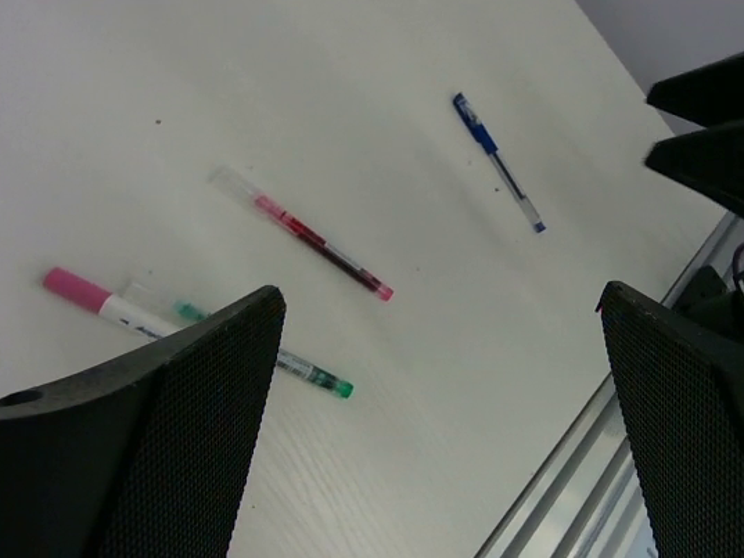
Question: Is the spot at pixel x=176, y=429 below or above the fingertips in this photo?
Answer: below

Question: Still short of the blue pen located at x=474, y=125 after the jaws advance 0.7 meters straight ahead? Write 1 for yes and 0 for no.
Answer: 0

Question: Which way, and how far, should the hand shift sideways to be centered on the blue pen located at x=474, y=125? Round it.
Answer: 0.03 meters to the right

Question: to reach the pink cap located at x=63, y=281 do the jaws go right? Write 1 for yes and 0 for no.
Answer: 0

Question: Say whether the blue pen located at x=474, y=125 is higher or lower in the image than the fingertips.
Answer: higher

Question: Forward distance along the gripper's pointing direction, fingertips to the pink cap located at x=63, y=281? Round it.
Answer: 0.08 meters

